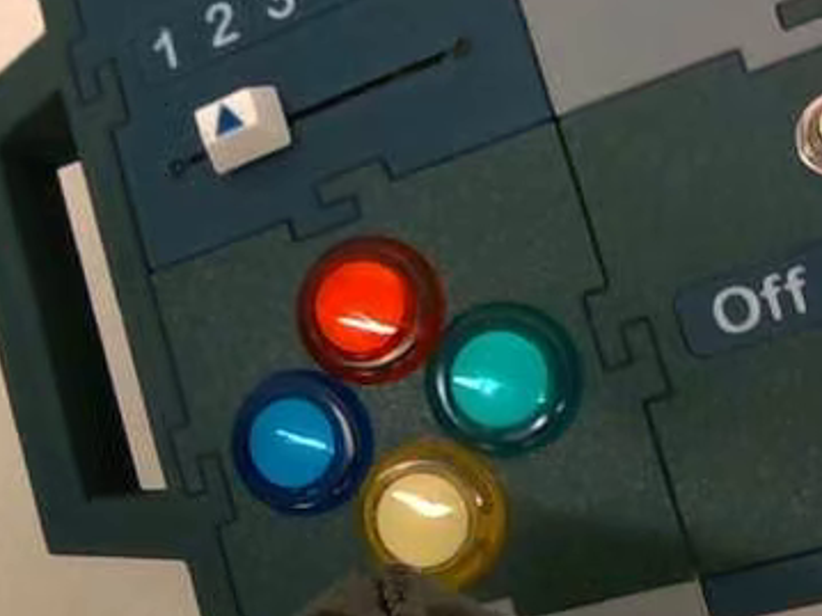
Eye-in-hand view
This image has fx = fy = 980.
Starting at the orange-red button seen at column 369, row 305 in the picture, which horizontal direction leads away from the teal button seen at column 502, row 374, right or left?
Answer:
left
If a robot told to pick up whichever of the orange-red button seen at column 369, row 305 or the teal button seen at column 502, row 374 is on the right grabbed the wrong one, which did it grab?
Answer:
the orange-red button
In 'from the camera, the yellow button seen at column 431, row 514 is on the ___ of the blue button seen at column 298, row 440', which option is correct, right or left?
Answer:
right
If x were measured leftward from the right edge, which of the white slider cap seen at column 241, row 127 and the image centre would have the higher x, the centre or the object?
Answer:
the object
